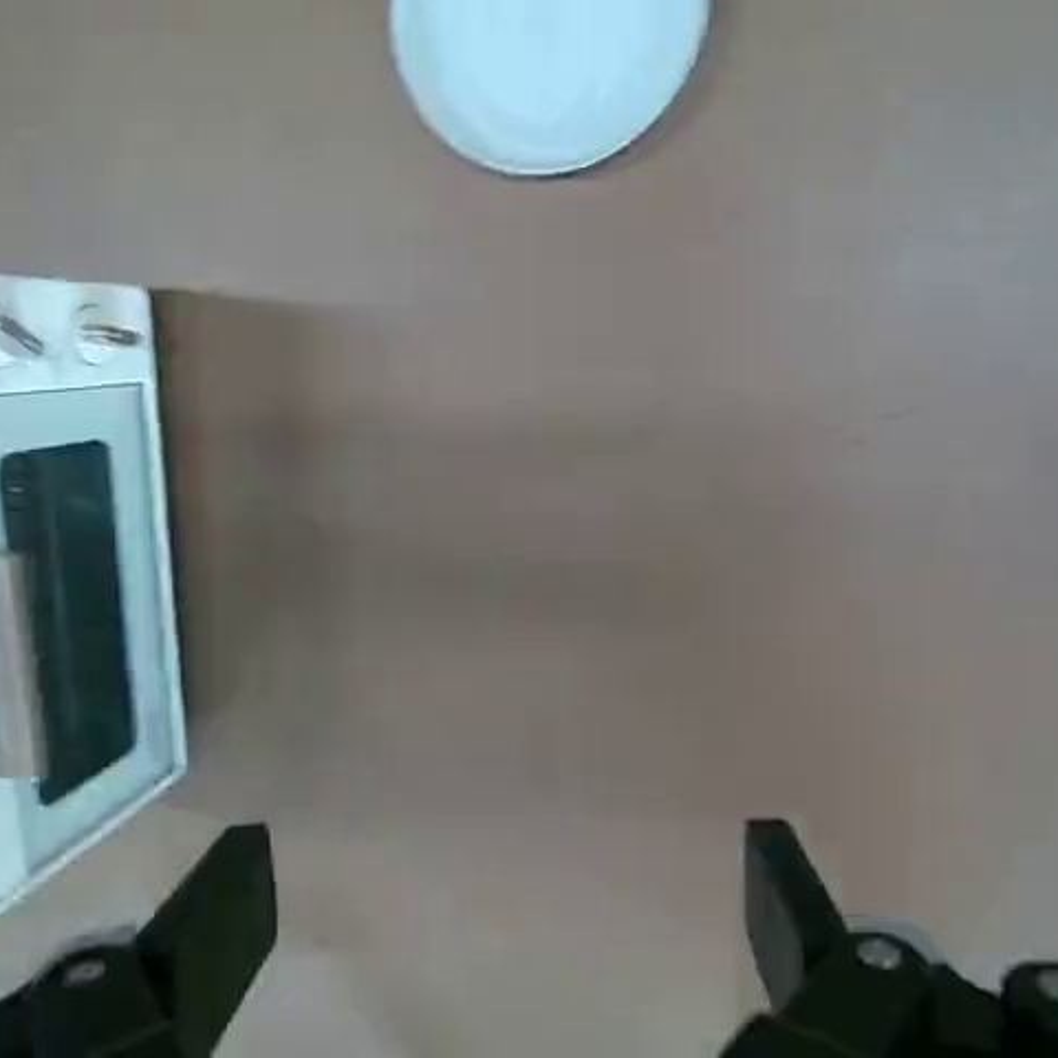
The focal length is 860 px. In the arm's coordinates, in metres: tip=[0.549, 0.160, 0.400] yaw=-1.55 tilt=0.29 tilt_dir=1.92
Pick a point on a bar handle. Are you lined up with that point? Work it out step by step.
Bar handle: pixel (9, 635)
Where the gripper would land: (722, 492)
Offset right in the picture ≈ -0.363 m
Offset up in the picture ≈ -0.062 m
Picture right, in the arm's axes = (cos(yaw), sin(yaw)) = (cos(-1.55), sin(-1.55)) = (0.021, -1.000)
Picture up, in the arm's axes = (-sin(yaw), cos(yaw)) = (1.000, 0.021)
Move = offset right × picture right + offset up × picture up = -0.363 × (0.021, -1.000) + (-0.062) × (1.000, 0.021) = (-0.070, 0.362) m
New position = tip + move = (0.549, 0.160) + (-0.070, 0.362) = (0.479, 0.522) m
Length of the move = √((-0.070)² + 0.362²) = 0.369 m
Lined up (within 0.02 m)? 0.369 ≥ 0.02, so no
